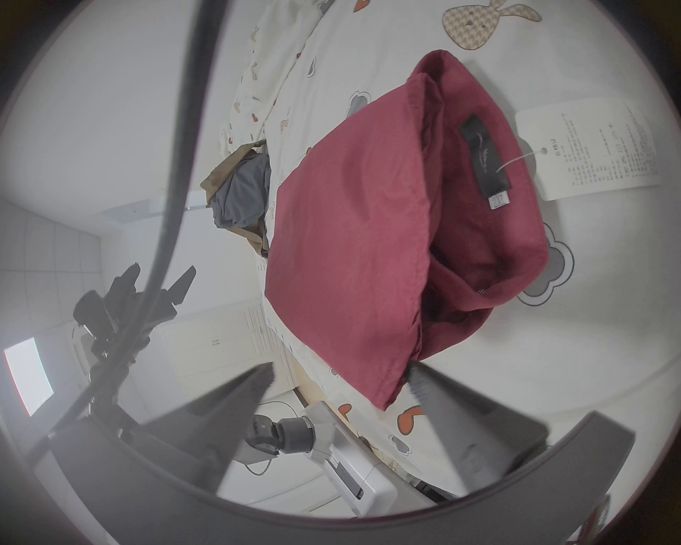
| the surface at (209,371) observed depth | 218 cm |
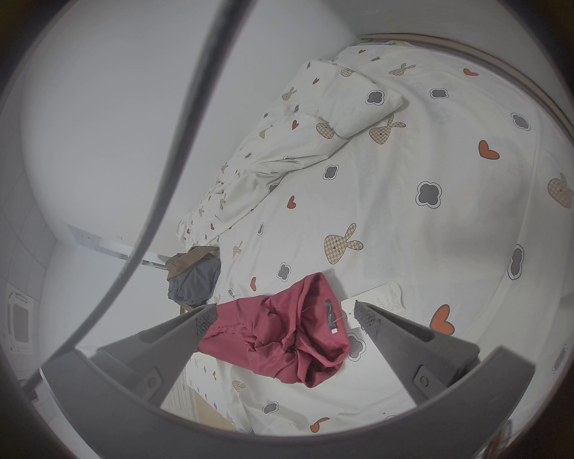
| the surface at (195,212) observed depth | 109 cm |
